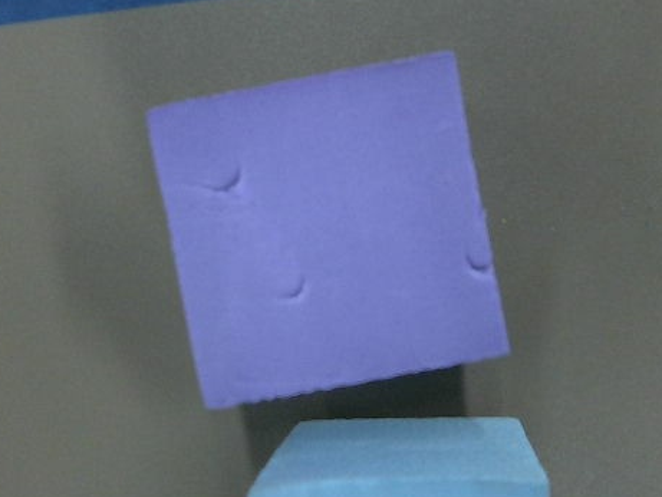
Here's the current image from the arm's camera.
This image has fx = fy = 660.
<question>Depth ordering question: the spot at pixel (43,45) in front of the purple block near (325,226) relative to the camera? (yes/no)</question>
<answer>No.</answer>
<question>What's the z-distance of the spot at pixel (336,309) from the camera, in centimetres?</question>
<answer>13.0cm.</answer>
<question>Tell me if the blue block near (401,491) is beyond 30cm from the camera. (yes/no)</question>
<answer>No.</answer>
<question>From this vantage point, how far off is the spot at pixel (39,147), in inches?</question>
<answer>7.5in.</answer>
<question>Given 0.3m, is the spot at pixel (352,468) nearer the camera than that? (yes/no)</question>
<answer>Yes.</answer>
